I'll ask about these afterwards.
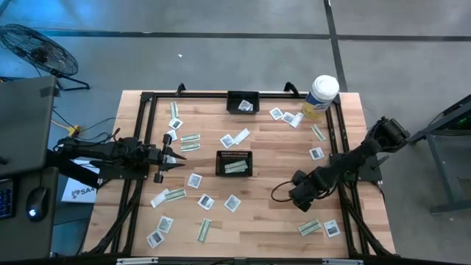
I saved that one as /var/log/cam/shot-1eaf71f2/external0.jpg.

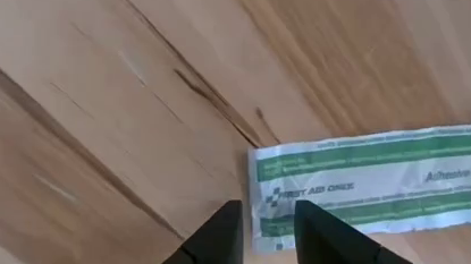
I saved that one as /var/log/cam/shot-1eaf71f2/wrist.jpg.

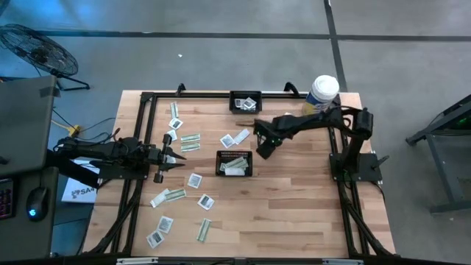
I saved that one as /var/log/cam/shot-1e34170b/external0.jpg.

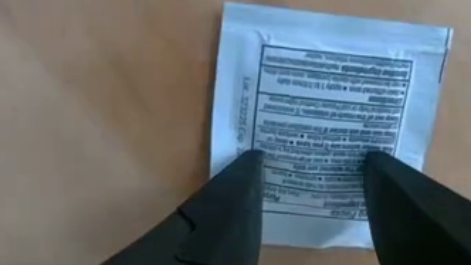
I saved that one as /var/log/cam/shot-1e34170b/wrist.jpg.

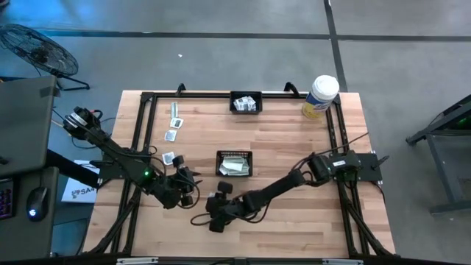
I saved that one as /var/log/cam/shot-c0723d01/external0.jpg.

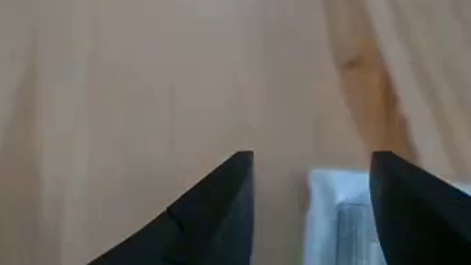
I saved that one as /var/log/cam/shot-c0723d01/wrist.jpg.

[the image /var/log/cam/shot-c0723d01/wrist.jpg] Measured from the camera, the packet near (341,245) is 11 cm away.
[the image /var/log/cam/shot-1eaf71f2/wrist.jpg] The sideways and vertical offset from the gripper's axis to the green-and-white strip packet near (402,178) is 5 cm right and 0 cm up.
